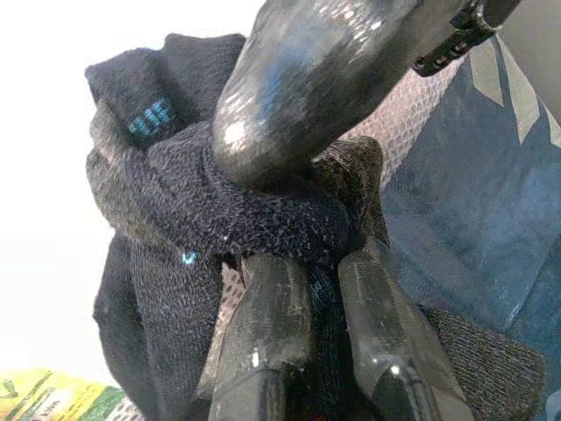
Between the spot at pixel <211, 303> and the spot at pixel <537, 224>, the one closer to the camera is the spot at pixel <211, 303>.
Between the spot at pixel <442, 224> and the spot at pixel <146, 174>, the one closer to the camera is the spot at pixel <146, 174>.
As the crow flies, the spot at pixel <151, 204> to the spot at pixel <323, 250> is 4.0 cm.
The spot at pixel <151, 204> is at a depth of 7.9 cm.
